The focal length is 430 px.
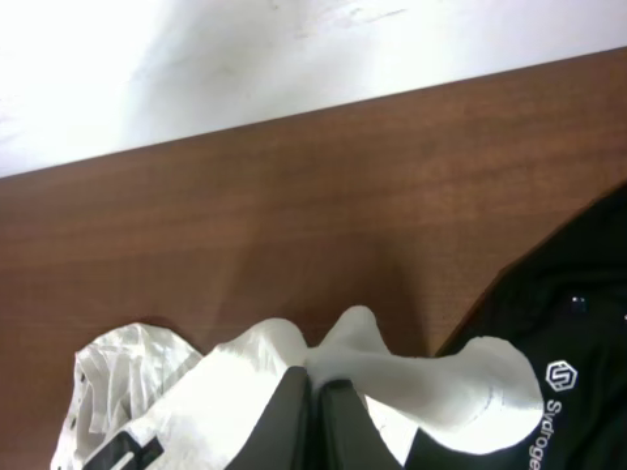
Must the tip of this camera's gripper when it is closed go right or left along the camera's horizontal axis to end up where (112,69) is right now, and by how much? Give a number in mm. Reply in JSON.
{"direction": "left", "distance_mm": 197}

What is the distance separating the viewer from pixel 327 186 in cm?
45.9

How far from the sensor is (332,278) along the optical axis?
43.0 cm

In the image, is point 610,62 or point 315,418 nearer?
point 315,418

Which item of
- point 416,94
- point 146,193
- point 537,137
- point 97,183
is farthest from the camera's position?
point 97,183

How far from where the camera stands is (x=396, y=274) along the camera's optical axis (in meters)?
0.408

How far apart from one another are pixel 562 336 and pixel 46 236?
63.9 centimetres

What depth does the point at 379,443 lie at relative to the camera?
0.200ft

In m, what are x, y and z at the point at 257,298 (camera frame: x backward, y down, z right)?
(-0.455, 0.068, -0.059)

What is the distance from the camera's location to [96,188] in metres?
0.586

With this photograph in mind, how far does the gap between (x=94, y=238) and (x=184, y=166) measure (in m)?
0.160

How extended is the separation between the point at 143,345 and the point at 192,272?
102 mm

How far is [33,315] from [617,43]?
740mm

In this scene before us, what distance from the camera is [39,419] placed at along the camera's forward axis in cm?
52.1

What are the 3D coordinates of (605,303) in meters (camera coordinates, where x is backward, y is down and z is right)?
(-0.324, 0.053, 0.226)

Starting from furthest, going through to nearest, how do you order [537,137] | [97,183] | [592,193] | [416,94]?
[97,183], [416,94], [537,137], [592,193]

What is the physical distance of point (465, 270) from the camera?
38.6 cm

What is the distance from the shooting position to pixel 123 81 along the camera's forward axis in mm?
432

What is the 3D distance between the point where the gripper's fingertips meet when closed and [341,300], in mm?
329

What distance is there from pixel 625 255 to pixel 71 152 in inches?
25.61

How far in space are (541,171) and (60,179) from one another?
62.5 cm

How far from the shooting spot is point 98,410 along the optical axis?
488 millimetres

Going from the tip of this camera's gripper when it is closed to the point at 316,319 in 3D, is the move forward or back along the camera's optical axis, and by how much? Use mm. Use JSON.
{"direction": "forward", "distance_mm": 331}

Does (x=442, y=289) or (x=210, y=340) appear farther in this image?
(x=210, y=340)

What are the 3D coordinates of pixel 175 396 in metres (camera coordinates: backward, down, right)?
(-0.440, 0.168, -0.143)

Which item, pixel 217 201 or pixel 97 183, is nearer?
pixel 217 201

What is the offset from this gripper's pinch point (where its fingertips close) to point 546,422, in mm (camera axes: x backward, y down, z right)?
(-228, 109, 179)
